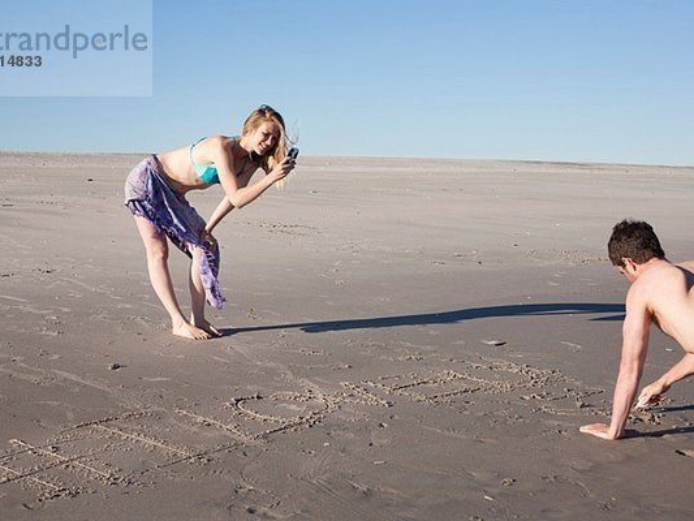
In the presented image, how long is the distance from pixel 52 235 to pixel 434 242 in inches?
187

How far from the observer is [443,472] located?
12.1 ft

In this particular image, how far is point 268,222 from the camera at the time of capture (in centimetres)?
1373

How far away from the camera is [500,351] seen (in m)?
5.93

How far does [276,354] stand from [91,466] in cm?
212

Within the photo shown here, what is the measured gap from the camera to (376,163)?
1850 inches

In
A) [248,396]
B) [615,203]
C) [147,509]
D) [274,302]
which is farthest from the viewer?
[615,203]

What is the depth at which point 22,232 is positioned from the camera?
37.6 feet

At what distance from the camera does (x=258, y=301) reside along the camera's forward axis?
7589 mm

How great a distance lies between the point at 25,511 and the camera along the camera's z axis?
10.6ft

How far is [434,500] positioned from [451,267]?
6.38 m

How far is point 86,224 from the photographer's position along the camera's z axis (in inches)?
498

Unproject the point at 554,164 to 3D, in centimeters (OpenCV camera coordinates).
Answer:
(1262, -583, 5651)

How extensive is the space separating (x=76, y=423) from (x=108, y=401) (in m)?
0.37

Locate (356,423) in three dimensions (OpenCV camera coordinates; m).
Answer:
(0.04, 0.76, 4.32)

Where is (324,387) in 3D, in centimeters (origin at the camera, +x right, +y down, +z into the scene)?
(-12, 68, 496)

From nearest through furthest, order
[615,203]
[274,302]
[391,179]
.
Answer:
[274,302]
[615,203]
[391,179]

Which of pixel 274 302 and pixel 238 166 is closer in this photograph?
pixel 238 166

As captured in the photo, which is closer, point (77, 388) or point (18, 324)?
point (77, 388)

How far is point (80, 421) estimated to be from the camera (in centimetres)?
429

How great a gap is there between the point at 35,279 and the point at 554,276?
490 cm

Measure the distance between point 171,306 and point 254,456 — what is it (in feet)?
8.59
